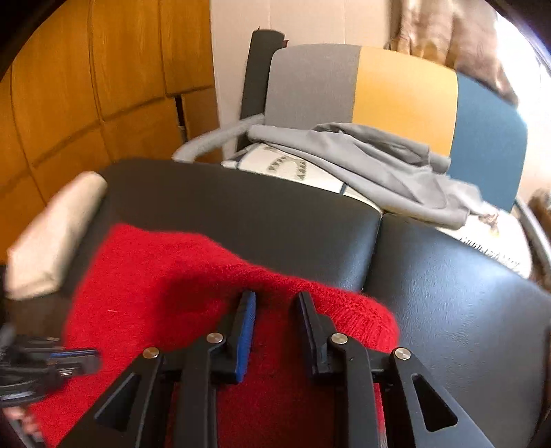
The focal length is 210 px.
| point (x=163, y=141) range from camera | 0.91 m |
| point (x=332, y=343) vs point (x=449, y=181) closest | Point (x=332, y=343) |
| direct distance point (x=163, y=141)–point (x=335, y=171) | 0.91 m |
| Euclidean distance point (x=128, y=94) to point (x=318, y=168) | 0.93 m |
